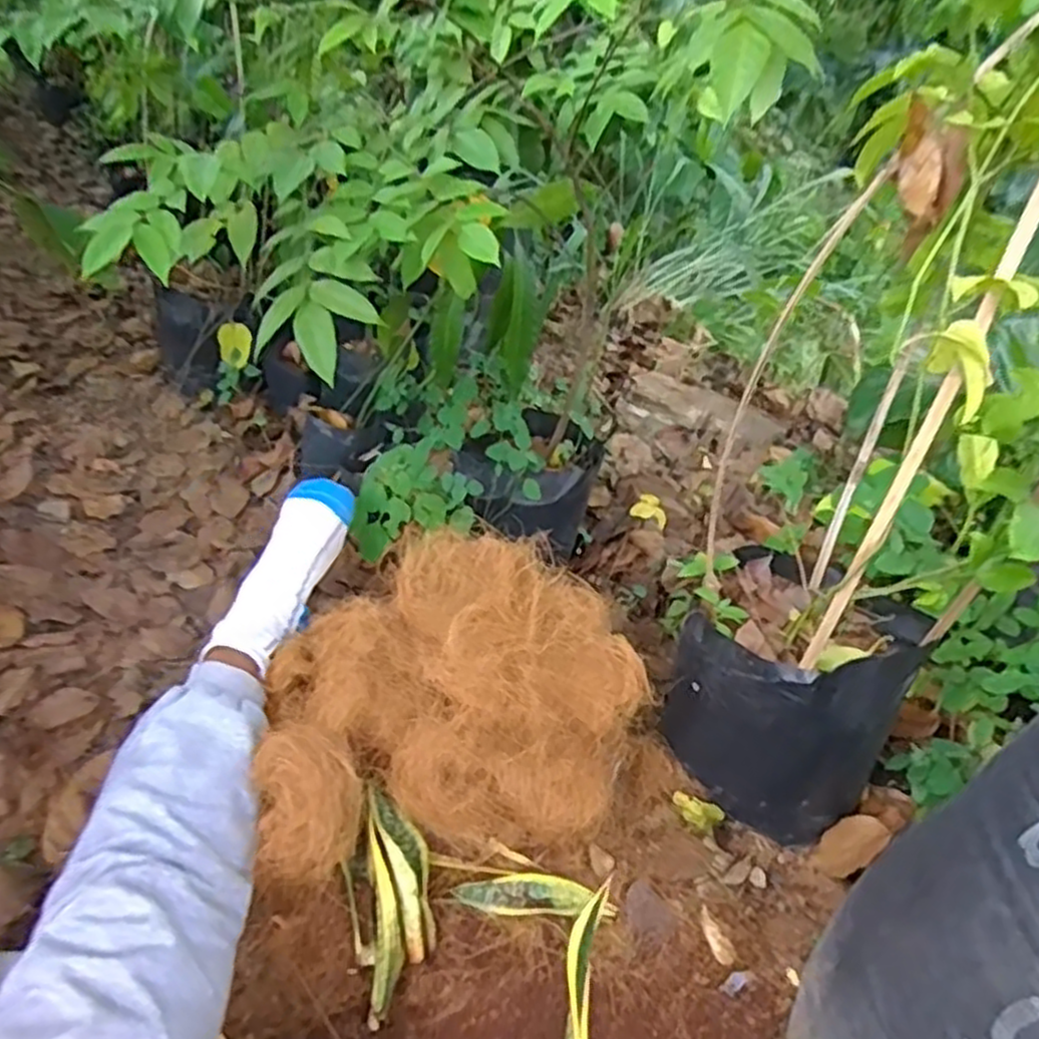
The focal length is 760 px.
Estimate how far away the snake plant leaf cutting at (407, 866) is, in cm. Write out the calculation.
Edges: (375, 789), (420, 962)
Actual size ≈ 16.7 cm
Apparent size = √((420 - 375)² + (962 - 789)²) = 179 px
Distance from the camera = focal length × actual size / apparent size = 760 × 16.7 / 179 = 70.9 cm
